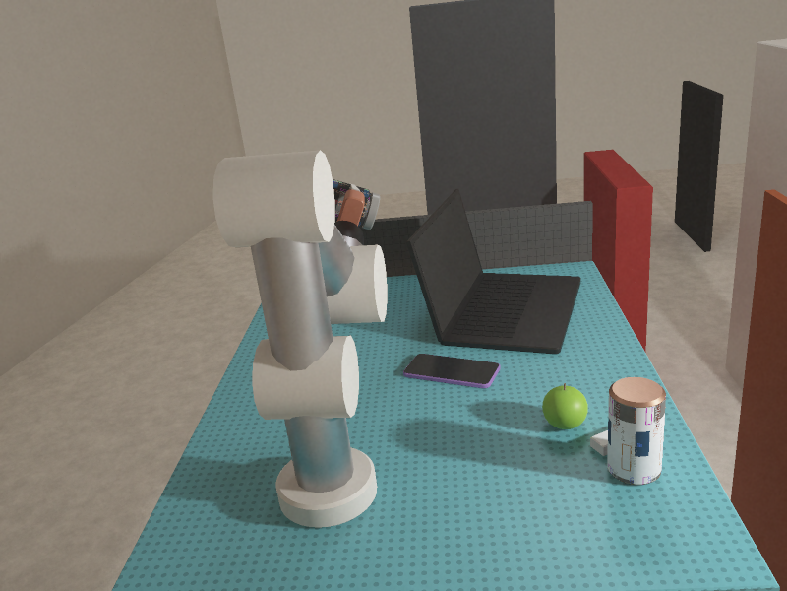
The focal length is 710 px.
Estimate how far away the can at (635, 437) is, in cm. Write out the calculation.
True span ≈ 13.2 cm
Endpoints: (633, 483), (638, 377)
Span in the image = √((638 - 633)² + (483 - 377)²) = 106 px
Depth = focal length × true span / span in the image = 710 × 13.2 / 106 = 88.4 cm
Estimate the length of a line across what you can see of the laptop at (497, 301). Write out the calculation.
True span ≈ 31.9 cm
Endpoints: (410, 238), (561, 347)
Span in the image = √((561 - 410)² + (347 - 238)²) = 186 px
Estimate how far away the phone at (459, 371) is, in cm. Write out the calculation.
True span ≈ 15.1 cm
Endpoints: (408, 365), (495, 376)
Span in the image = √((495 - 408)² + (376 - 365)²) = 88 px
Depth = focal length × true span / span in the image = 710 × 15.1 / 88 = 121.8 cm
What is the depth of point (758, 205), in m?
2.419
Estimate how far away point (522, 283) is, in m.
1.458
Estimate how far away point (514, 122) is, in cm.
271.1
